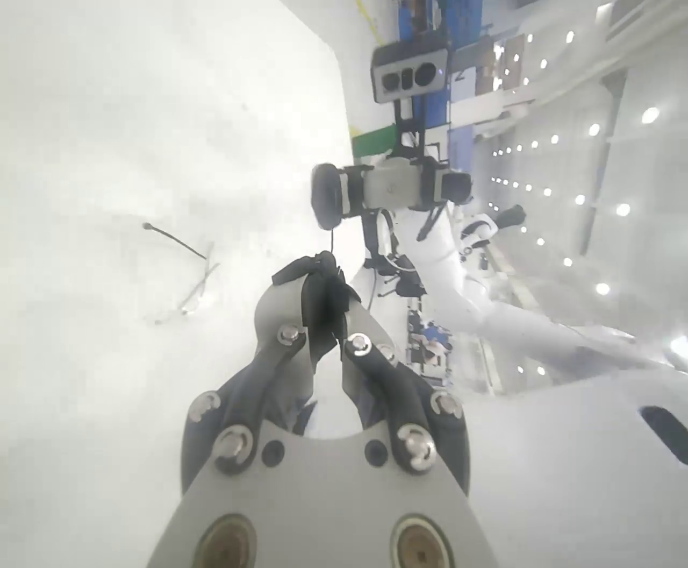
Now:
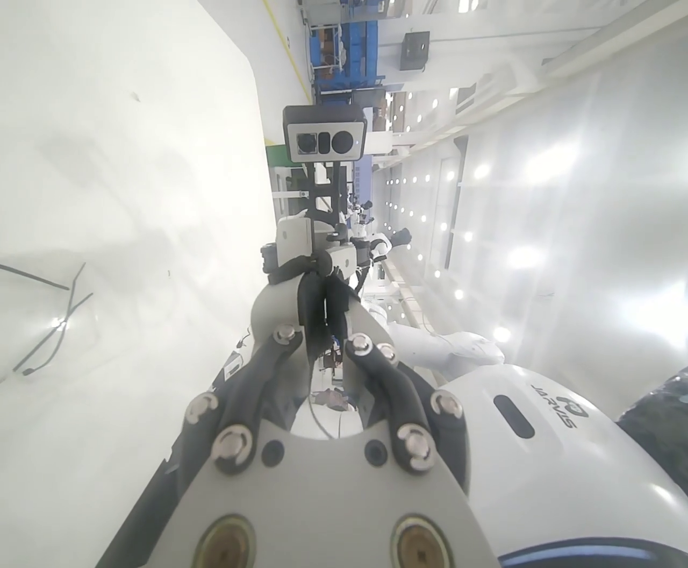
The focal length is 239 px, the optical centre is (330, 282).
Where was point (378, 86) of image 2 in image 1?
[483, 38]
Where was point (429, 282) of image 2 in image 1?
[555, 272]
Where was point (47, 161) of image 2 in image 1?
[191, 165]
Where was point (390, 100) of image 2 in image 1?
[500, 51]
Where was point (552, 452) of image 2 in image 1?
out of view
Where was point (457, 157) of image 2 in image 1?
[606, 103]
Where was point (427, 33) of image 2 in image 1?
out of view
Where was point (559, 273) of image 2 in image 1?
out of view
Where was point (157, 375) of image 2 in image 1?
hidden
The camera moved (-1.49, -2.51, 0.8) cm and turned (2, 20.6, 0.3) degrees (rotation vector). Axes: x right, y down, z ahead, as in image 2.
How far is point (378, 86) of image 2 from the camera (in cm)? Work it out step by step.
In image 1: (483, 38)
Lens distortion: small
Corrected for the turn = (483, 38) rotated by (-2, -20.6, -0.3) degrees = (377, 85)
Shift in x = 377 - 378 = -1 px, too small to triangulate
Estimated depth ~ 501.7 cm
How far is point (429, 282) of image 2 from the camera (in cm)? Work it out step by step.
In image 1: (555, 272)
Lens distortion: small
Corrected for the turn = (555, 272) rotated by (-2, -20.6, -0.3) degrees = (430, 281)
Shift in x = 430 - 429 = 1 px, too small to triangulate
Estimated depth ~ 664.2 cm
